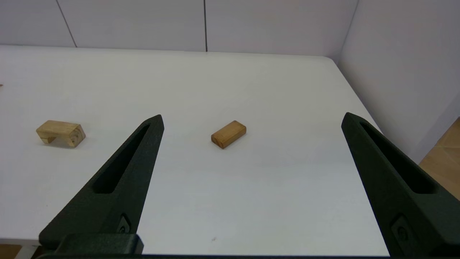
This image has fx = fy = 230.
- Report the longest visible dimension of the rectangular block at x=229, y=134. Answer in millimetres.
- 61 millimetres.
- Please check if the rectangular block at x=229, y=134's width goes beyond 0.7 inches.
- Yes.
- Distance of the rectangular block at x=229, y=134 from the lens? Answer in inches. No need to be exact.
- 15 inches.
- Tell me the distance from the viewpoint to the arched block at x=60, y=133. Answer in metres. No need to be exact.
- 0.36 metres.
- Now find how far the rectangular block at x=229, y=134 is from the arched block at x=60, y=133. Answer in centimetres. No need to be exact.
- 26 centimetres.
